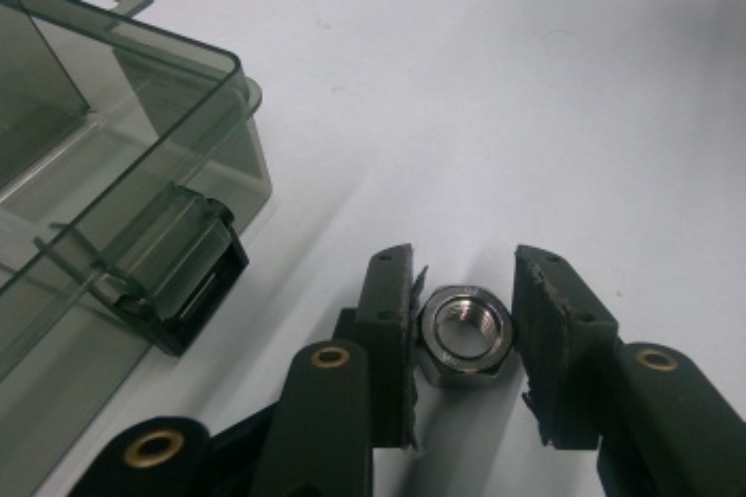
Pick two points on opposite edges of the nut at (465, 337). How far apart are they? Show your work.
Real size ≈ 1.8 cm
Opposite edges: (418, 337), (510, 337)
Apparent size = 510 − 418 = 92 px
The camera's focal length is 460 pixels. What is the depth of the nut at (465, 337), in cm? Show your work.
Depth = focal length × real size / apparent size = 460 × 1.8 / 92 = 9.0 cm
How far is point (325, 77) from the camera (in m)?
0.160
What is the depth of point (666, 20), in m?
0.200
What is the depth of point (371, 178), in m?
0.138
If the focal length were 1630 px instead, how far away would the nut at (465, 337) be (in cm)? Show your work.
Depth = focal length × real size / apparent size = 1630 × 1.8 / 92 = 31.9 cm
